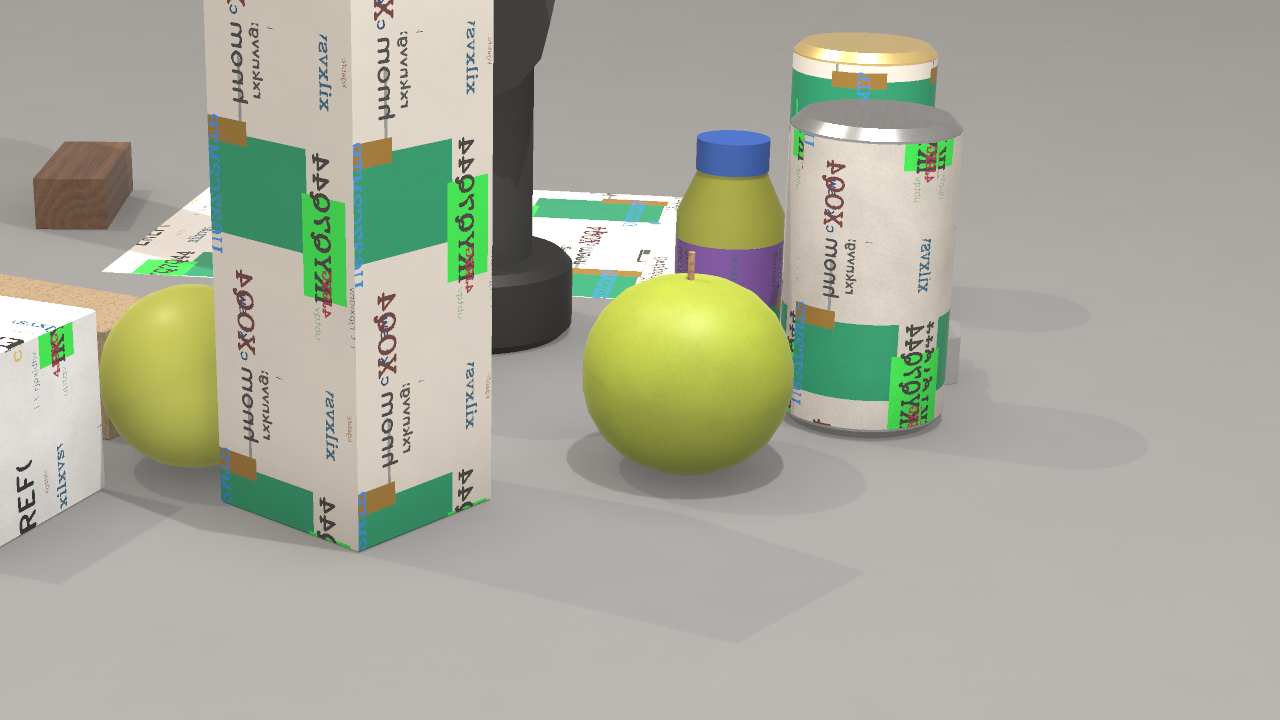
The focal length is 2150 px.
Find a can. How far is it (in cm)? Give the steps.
Location: (870, 264)
Endpoints: (861, 437), (878, 100)
Size in pixels = sqrt((878 - 861)^2 + (437 - 100)^2) = 337 px
True size: about 13.1 cm
Distance = focal length * true size / size in pixels = 2150 * 13.1 / 337 = 83.6 cm
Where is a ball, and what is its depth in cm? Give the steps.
Location: (165, 377)
Endpoints: (155, 292), (161, 462)
Size in pixels = sqrt((161 - 155)^2 + (462 - 292)^2) = 170 px
True size: about 6.0 cm
Distance = focal length * true size / size in pixels = 2150 * 6.0 / 170 = 75.9 cm
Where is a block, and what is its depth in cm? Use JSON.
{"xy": [83, 185], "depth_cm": 109.8}
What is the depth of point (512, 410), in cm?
85.4
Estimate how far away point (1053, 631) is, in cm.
67.0
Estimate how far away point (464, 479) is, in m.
0.748
